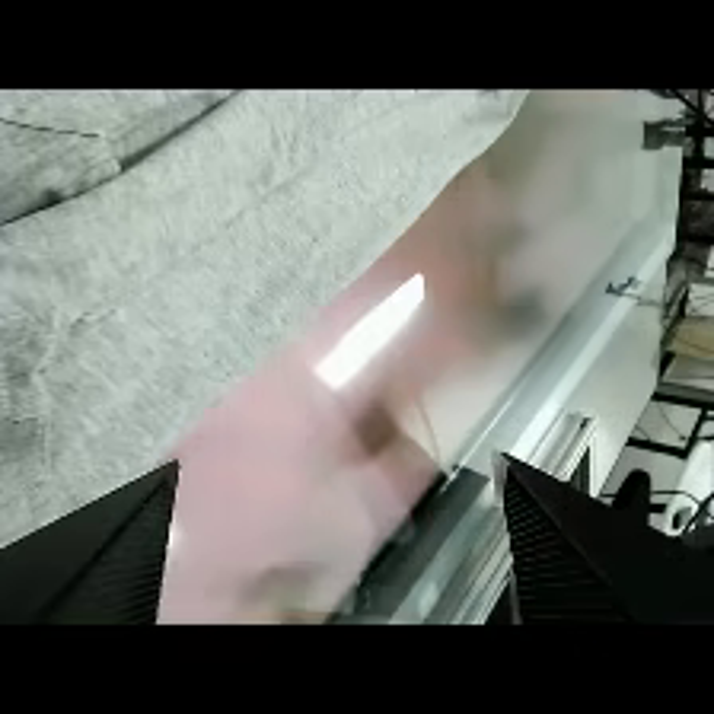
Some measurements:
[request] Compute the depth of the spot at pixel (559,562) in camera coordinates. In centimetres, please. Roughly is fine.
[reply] 9 cm
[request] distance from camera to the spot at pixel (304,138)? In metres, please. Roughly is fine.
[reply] 0.34 m
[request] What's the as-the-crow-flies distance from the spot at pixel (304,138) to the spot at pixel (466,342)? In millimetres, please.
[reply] 266 mm
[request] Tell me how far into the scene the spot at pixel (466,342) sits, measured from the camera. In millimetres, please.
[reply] 569 mm
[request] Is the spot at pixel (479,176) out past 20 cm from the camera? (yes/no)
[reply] yes
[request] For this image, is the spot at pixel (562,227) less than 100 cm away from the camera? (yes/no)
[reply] yes
